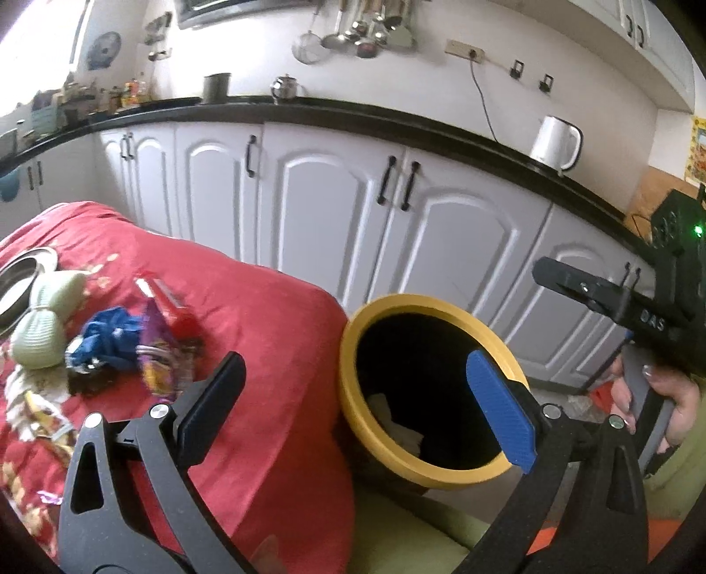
Which sits closer to the camera, point 374,232 or the yellow-rimmed bin near 353,399, in this frame?
A) point 374,232 B) the yellow-rimmed bin near 353,399
Answer: B
Where along the depth axis is the red cloth near 264,335, counting from the camera?
A) 395 mm B) 231 mm C) 677 mm D) 135 mm
Answer: B
Would you say point 385,464 sits under 97 mm away from the camera?
A) No B) Yes
Answer: A
Which one's nearer, point 255,364 or point 411,232?
A) point 411,232 B) point 255,364
Answer: B
